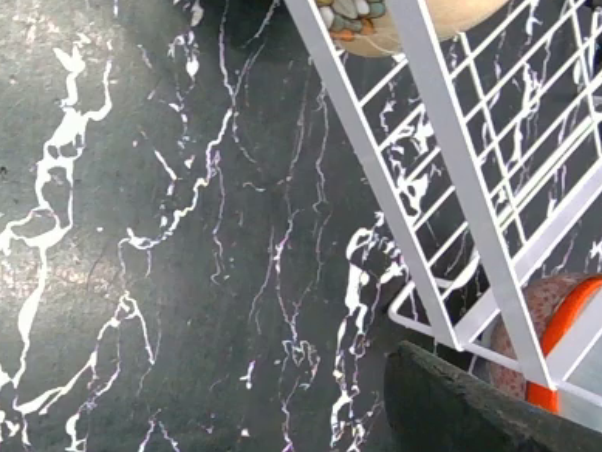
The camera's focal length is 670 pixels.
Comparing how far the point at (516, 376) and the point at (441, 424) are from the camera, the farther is the point at (516, 376).
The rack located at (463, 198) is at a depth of 0.279 m.
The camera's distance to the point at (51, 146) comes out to 0.260 m.
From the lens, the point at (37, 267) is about 0.265 m away.
